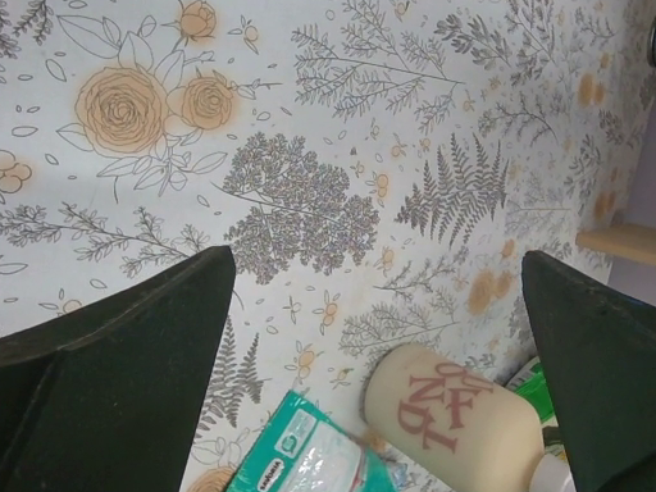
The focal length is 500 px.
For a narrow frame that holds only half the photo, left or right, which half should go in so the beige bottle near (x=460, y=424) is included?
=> Right.
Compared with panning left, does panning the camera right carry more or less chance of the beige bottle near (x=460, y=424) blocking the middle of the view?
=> More.
